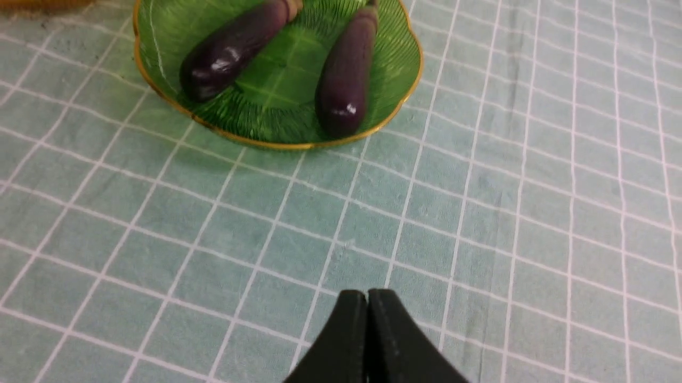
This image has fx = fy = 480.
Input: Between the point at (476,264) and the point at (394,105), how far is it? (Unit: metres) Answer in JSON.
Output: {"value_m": 0.15}
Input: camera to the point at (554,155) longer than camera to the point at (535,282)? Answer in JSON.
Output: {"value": true}
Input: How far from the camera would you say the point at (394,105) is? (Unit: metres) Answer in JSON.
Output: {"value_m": 0.42}
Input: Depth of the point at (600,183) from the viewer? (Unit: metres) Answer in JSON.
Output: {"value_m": 0.45}
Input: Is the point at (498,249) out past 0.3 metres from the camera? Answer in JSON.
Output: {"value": true}
